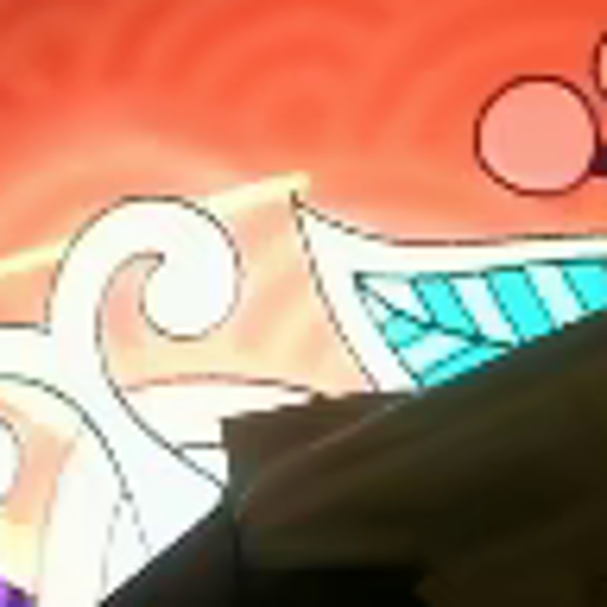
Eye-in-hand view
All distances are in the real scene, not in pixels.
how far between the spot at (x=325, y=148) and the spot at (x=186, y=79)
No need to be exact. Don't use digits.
Four centimetres
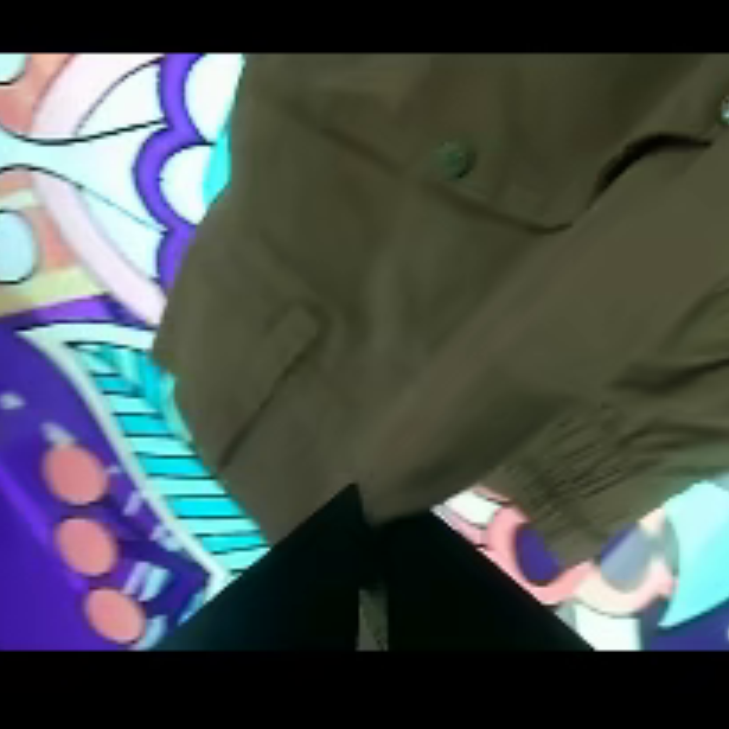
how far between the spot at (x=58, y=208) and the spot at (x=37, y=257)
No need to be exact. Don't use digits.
Two centimetres
